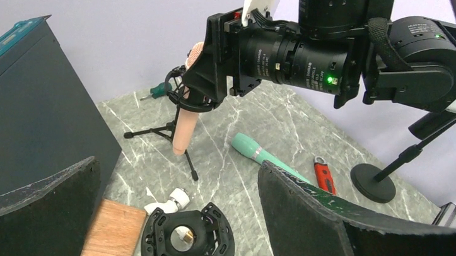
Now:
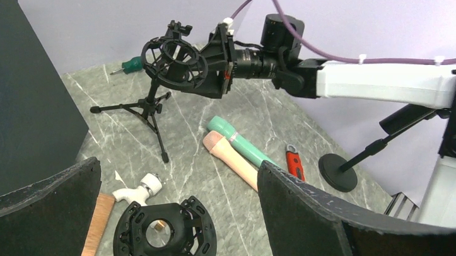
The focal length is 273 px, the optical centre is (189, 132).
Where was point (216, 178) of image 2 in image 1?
[242, 192]
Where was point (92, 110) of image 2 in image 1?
[125, 136]
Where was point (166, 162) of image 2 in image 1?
[196, 179]
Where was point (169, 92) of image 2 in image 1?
[194, 113]
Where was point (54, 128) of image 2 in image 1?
[91, 150]
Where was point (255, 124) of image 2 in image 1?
[281, 138]
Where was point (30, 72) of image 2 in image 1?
[70, 102]
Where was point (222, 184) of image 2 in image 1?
[249, 197]
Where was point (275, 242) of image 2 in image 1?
on the gripper
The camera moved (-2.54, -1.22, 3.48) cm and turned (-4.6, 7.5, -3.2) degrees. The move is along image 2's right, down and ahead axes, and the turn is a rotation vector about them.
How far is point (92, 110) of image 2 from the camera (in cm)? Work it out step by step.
Match in image 1: (125, 136)
Lens distortion: small
With the camera's turn undone = (125, 136) rotated by (4.6, -7.5, 3.2) degrees = (86, 109)
Disparity in x = 86 - 92 = -6 px, too small to triangulate
Estimated depth ≈ 57.7 cm
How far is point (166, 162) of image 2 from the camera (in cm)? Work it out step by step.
Match in image 1: (196, 179)
Lens distortion: small
With the camera's turn undone = (196, 179) rotated by (4.6, -7.5, 3.2) degrees = (158, 156)
Disparity in x = 158 - 166 = -8 px, too small to triangulate
Estimated depth ≈ 57.0 cm
